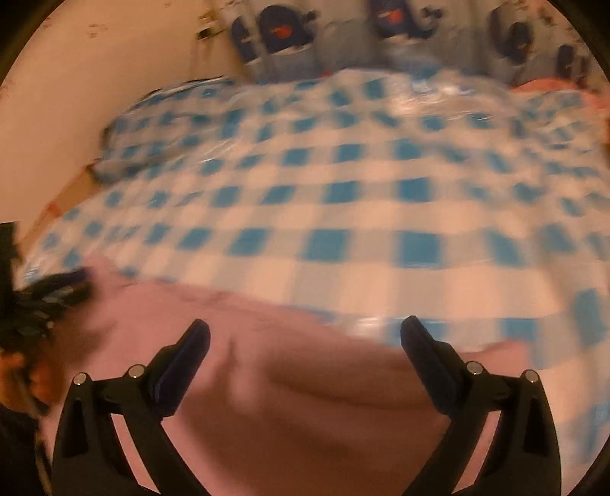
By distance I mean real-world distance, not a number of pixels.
Prompt: what is distance between pixel (477,157) and pixel (455,260)
No need to be exact. Tell me briefly.
Response: approx 250 mm

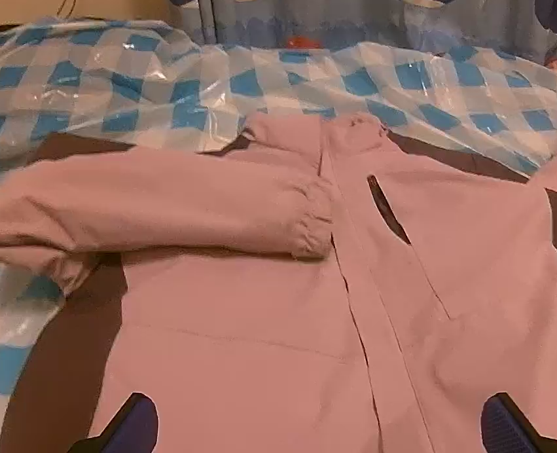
Prompt: what is distance between pixel (495,416) and pixel (542,44)
No need to be exact. Tell me briefly.
Response: approx 1110 mm

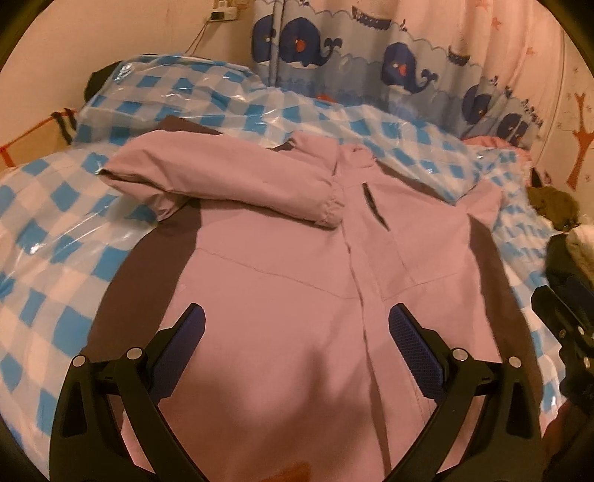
Prompt: what is distance between pixel (116,325) and pixel (467,283)
No need to be exact. Tell me briefly.
Response: approx 377 mm

